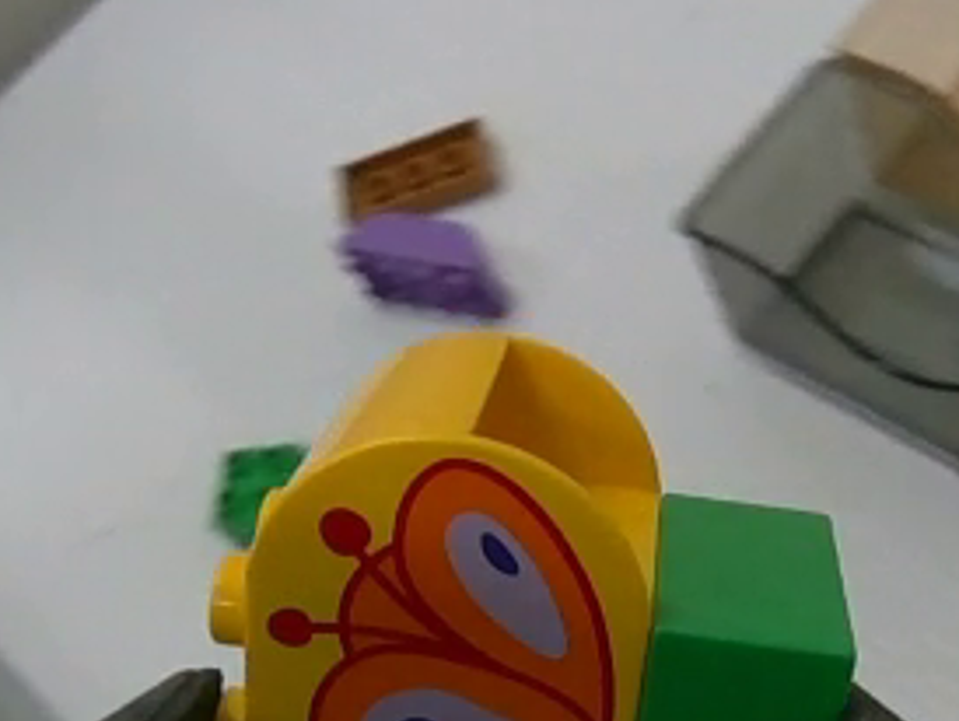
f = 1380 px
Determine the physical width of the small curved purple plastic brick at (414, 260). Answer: approx. 3.5 cm
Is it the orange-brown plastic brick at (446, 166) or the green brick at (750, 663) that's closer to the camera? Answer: the green brick
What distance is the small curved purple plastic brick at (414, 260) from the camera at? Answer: approx. 50.7 cm
